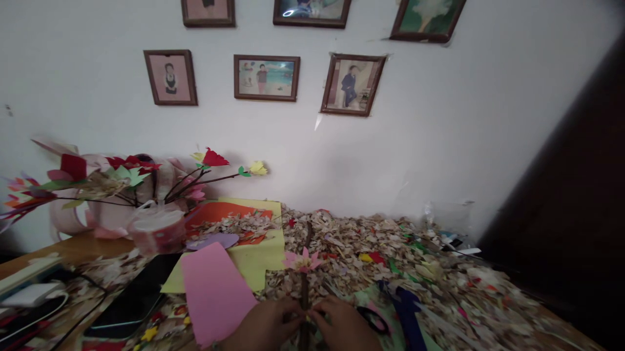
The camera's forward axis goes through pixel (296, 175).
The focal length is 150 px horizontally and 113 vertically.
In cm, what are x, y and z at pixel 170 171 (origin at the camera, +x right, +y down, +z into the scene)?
(-39.5, -1.6, 48.5)

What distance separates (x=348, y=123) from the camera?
51.1cm

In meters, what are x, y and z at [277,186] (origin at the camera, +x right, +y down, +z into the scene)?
(-0.075, 0.061, 0.609)

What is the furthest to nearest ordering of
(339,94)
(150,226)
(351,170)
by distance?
1. (351,170)
2. (339,94)
3. (150,226)

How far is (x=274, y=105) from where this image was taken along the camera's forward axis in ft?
1.655

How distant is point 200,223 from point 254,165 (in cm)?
31.7

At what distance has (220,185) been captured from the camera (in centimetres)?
60.5

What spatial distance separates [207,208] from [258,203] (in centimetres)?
19.1

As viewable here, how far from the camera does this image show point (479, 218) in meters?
0.564

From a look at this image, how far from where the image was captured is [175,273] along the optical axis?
1.061 ft

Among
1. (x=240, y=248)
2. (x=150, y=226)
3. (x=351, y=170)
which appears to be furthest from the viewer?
(x=351, y=170)

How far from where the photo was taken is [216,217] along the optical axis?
55.4 cm

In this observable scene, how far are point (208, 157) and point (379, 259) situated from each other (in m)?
0.622

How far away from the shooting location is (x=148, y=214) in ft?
1.238

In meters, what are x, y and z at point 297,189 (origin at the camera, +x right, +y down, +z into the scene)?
(0.003, 0.076, 0.610)

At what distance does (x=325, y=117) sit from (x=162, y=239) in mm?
633

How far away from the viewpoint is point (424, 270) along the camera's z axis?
0.392m

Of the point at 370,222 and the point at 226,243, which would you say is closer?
the point at 226,243

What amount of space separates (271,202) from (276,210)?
0.167ft

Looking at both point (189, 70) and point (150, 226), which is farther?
point (189, 70)

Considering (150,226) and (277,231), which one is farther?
(277,231)

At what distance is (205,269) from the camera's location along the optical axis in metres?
0.337

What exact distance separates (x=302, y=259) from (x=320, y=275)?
0.198ft
